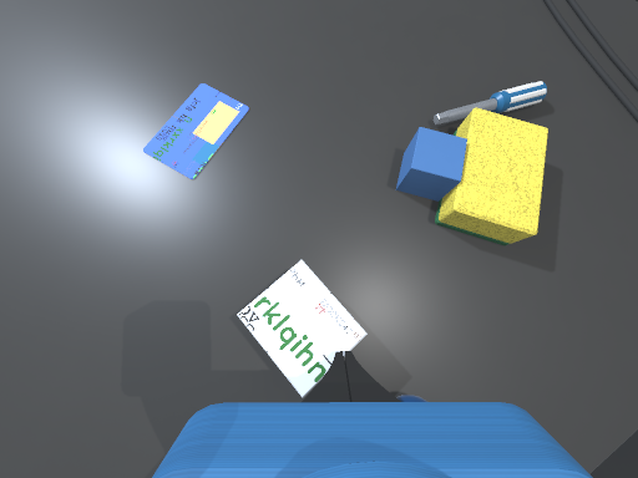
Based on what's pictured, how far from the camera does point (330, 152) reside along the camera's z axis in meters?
0.248

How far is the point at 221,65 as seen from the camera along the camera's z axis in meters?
0.269

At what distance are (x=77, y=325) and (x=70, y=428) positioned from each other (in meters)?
0.066

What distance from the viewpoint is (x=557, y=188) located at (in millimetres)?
248

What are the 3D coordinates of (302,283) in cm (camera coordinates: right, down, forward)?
(-1.0, 2.8, 17.4)

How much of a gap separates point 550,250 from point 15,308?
416mm

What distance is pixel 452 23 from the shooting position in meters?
0.296

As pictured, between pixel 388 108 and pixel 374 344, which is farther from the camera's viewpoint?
pixel 388 108

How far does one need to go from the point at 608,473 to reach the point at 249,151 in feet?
2.374

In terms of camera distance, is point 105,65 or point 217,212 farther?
point 105,65

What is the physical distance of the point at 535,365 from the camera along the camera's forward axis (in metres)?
0.207

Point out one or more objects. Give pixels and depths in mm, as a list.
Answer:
- block (431, 164): 206 mm
- screwdriver (499, 102): 251 mm
- card (196, 131): 247 mm
- box (302, 326): 167 mm
- sponge (497, 179): 208 mm

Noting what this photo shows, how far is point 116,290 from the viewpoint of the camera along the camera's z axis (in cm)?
20.9

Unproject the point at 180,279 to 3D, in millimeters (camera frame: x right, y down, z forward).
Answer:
(-106, 31, 213)

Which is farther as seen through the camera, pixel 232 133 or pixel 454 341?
pixel 232 133

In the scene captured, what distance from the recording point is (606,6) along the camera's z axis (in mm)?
312

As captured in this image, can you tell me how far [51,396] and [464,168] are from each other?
33.2 cm

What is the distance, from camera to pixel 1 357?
0.636ft
